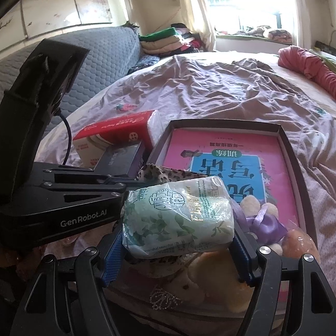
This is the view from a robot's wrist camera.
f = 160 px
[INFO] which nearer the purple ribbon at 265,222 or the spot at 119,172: The purple ribbon at 265,222.
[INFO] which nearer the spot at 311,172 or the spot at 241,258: The spot at 241,258.
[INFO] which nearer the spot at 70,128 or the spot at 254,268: The spot at 254,268.
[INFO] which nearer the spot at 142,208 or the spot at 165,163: The spot at 142,208.
